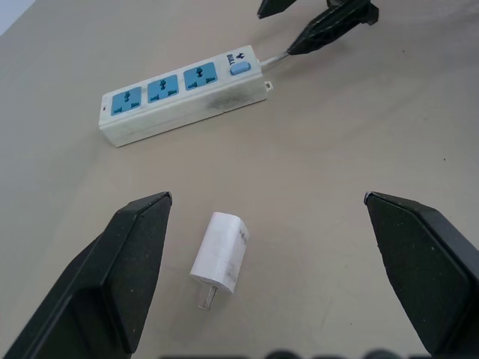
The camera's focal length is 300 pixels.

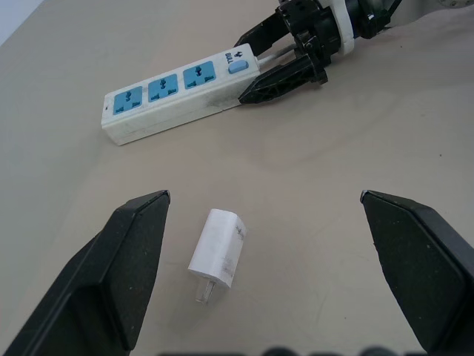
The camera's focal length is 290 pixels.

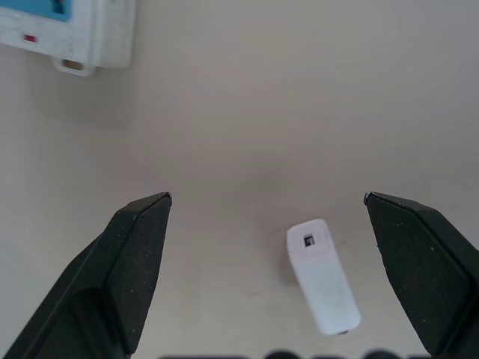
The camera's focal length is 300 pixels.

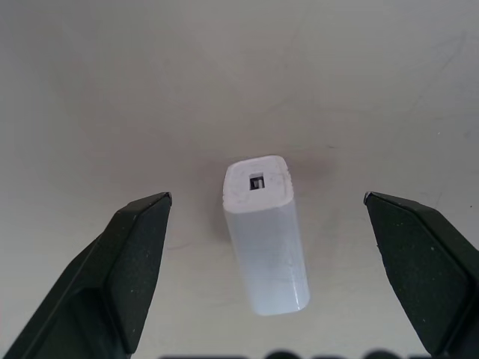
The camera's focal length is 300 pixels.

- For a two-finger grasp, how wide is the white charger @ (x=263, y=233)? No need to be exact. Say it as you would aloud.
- two centimetres
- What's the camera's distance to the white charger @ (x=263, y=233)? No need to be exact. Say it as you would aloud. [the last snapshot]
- nine centimetres
